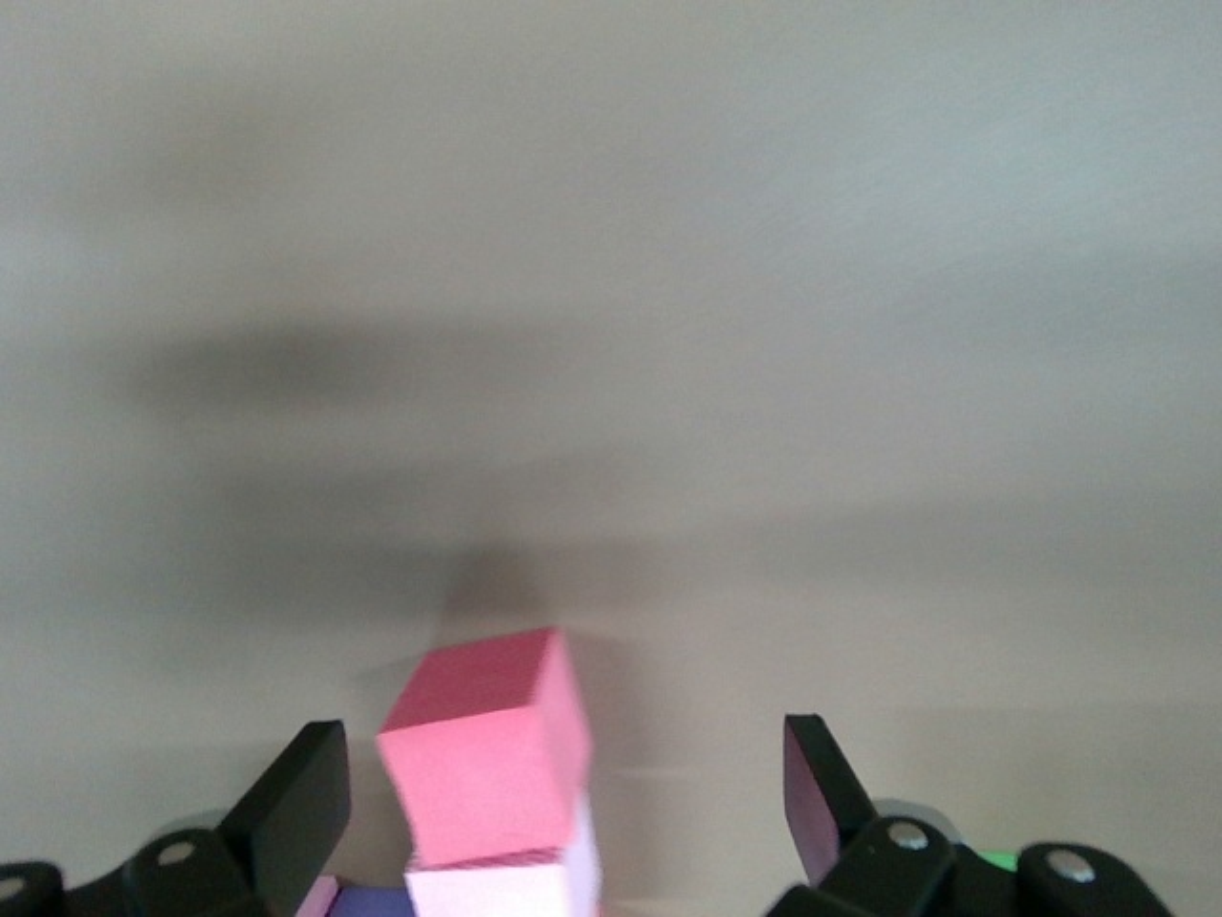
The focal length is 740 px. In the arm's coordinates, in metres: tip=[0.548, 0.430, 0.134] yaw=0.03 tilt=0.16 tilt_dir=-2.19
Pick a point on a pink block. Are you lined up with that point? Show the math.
Pink block: at (485, 734)
Where the gripper would land: (617, 528)
Offset right in the image: about -0.042 m
Offset up in the image: about -0.055 m
Image right, in the arm's axes = (cos(yaw), sin(yaw)) = (cos(0.03), sin(0.03)) = (1.000, 0.030)
Image up, in the arm's axes = (-sin(yaw), cos(yaw)) = (-0.030, 1.000)
Move = offset right * image right + offset up * image up = -0.042 * (1.000, 0.030) + (-0.055) * (-0.030, 1.000) = (-0.040, -0.056) m
New position = tip + move = (0.548, 0.430) + (-0.040, -0.056) = (0.508, 0.374) m
Length of the move = sqrt((-0.040)^2 + (-0.056)^2) = 0.069 m
Lined up (within 0.02 m)? 0.069 >= 0.02, so no
